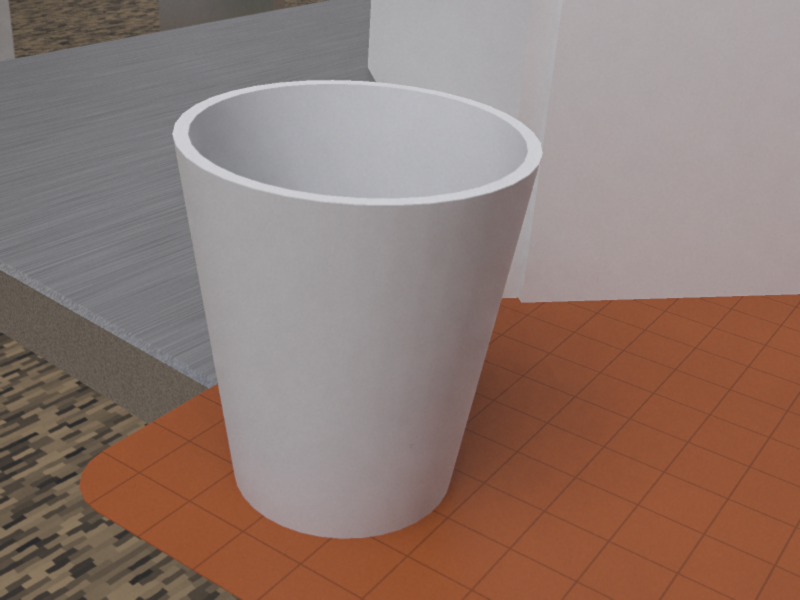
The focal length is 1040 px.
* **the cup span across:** 0.065 m.
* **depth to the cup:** 0.193 m.
